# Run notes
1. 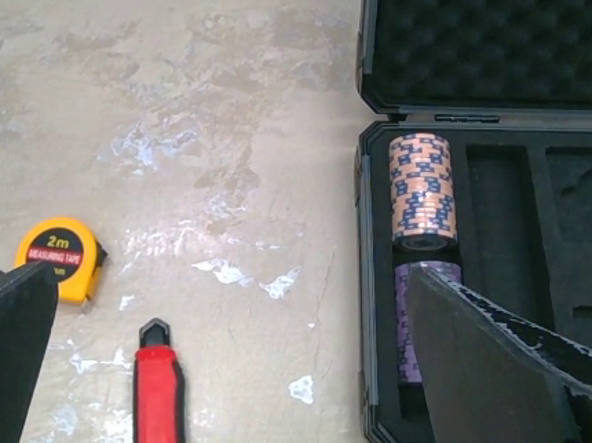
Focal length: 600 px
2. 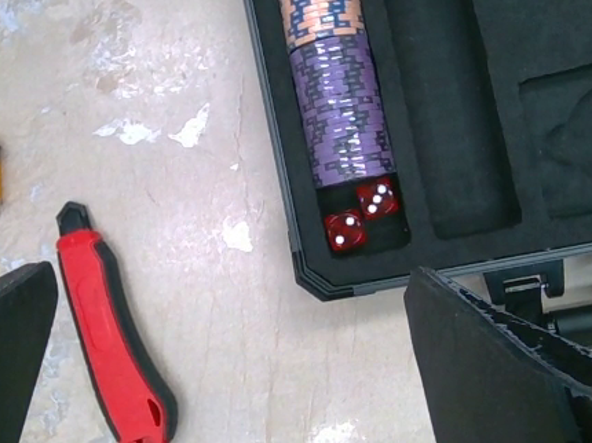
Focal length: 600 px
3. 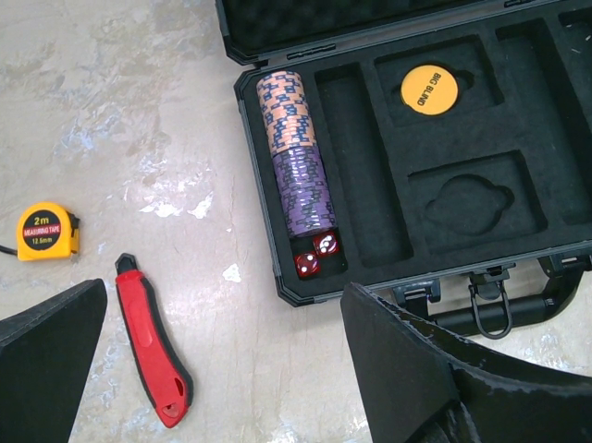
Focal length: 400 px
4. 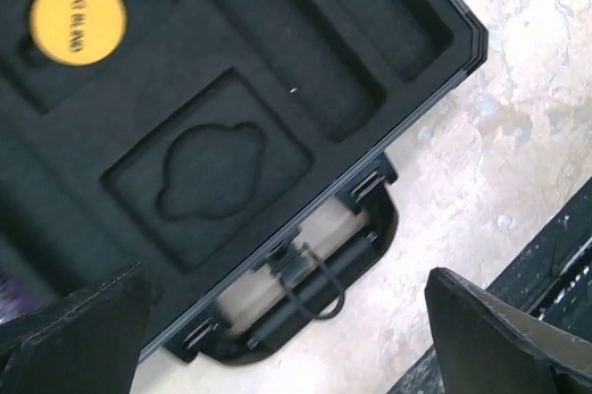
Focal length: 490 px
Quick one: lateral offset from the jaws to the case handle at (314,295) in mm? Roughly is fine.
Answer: right 8 mm
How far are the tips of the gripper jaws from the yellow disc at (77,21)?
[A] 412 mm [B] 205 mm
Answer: B
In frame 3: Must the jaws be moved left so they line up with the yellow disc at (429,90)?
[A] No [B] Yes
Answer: A
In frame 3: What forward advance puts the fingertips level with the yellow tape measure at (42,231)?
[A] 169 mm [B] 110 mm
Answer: A
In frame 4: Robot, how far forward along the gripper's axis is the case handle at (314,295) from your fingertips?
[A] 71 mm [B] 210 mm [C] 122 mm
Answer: A
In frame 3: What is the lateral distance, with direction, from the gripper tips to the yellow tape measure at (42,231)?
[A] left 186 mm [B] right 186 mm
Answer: A
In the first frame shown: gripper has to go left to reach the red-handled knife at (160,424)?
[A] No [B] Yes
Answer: B
